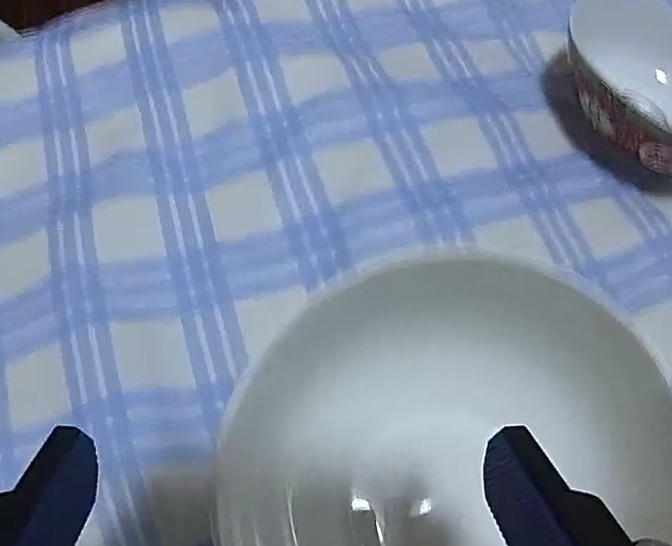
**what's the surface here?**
It's a surface covered with a blue and white checked cloth.

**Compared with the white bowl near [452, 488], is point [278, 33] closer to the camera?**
nope

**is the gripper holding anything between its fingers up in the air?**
no, nothing lifted

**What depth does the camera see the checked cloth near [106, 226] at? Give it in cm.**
approx. 24.0 centimeters

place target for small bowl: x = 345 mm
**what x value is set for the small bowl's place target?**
345 mm

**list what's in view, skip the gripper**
big white bowl, smaller patterned bowl, checked cloth

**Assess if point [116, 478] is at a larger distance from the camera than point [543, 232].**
nope

